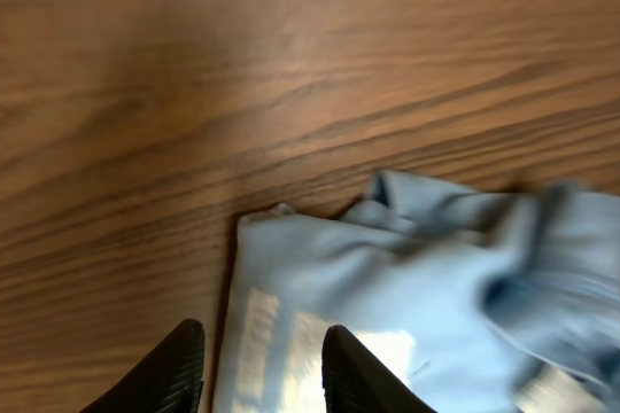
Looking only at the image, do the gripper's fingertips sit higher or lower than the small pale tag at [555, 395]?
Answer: higher
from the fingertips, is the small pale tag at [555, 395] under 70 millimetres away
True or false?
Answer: false
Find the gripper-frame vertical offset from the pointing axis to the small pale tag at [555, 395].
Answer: down: 80 millimetres
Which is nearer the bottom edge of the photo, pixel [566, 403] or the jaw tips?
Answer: pixel [566, 403]
